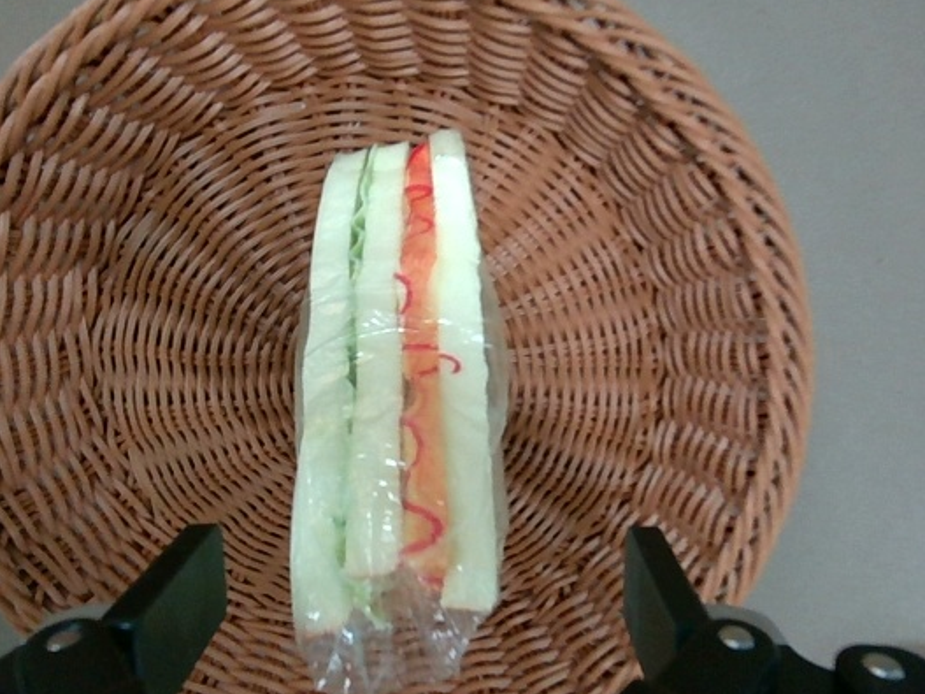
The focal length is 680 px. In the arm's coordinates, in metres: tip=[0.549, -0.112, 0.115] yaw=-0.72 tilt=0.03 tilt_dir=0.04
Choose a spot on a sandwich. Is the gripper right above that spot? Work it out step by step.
Sandwich: at (399, 413)
Where the gripper would land: (430, 536)
Gap right in the image ≈ -0.007 m
Gap up in the image ≈ 0.028 m
Image right, in the arm's axes = (cos(yaw), sin(yaw)) = (cos(-0.72), sin(-0.72)) = (0.752, -0.659)
Image up, in the arm's axes = (-sin(yaw), cos(yaw)) = (0.659, 0.752)
Move = gap right × image right + gap up × image up = -0.007 × (0.752, -0.659) + 0.028 × (0.659, 0.752) = (0.013, 0.026) m
Target = tip + move = (0.549, -0.112) + (0.013, 0.026) = (0.562, -0.086) m
Length of the move = √(0.013² + 0.026²) = 0.029 m
Lined up (within 0.02 m)? 0.029 ≥ 0.02, so no
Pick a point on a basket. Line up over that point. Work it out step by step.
Basket: at (652, 241)
Where the gripper would land: (430, 536)
Gap right in the image ≈ 0.079 m
Gap up in the image ≈ 0.066 m
Image right, in the arm's axes = (cos(yaw), sin(yaw)) = (cos(-0.72), sin(-0.72)) = (0.752, -0.659)
Image up, in the arm's axes = (-sin(yaw), cos(yaw)) = (0.659, 0.752)
Move = gap right × image right + gap up × image up = 0.079 × (0.752, -0.659) + 0.066 × (0.659, 0.752) = (0.103, -0.002) m
Target = tip + move = (0.549, -0.112) + (0.103, -0.002) = (0.652, -0.114) m
Length of the move = √(0.103² + (-0.002)²) = 0.103 m
Lined up before moving (within 0.02 m)? 0.103 ≥ 0.02, so no
